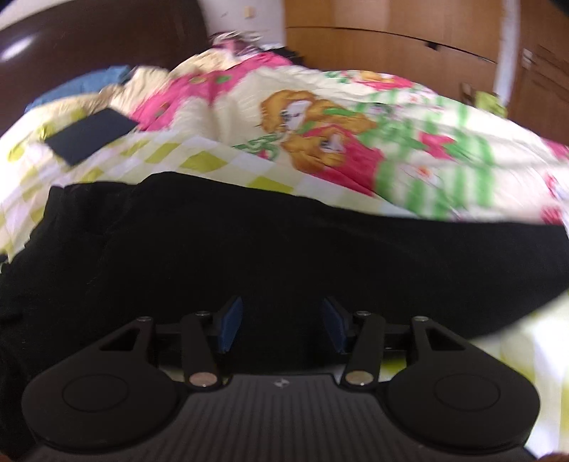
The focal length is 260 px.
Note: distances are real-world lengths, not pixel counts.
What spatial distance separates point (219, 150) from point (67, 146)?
43.4cm

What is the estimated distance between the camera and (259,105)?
58.5 cm

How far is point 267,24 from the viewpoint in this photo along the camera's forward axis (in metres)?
1.50

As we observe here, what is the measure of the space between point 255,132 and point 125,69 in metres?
0.57

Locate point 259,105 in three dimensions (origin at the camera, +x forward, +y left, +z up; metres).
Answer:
(0.581, 0.053, 0.324)

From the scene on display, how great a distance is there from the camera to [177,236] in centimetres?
23.7

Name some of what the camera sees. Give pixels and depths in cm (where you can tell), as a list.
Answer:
- dark headboard (89, 36)
- pants (248, 242): 24.1 cm

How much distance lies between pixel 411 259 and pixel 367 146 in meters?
0.23

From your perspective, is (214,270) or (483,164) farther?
(483,164)

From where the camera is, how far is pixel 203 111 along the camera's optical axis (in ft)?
1.81

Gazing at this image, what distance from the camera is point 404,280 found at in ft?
0.70

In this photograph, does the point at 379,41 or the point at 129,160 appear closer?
the point at 129,160

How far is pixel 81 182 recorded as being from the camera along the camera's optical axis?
15.39 inches

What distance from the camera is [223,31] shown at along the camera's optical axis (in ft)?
4.03

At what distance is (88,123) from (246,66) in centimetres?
62.6

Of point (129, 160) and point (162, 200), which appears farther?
point (129, 160)

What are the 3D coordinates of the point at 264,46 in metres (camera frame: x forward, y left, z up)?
(1.288, 0.104, 1.164)

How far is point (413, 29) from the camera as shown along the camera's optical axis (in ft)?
3.91
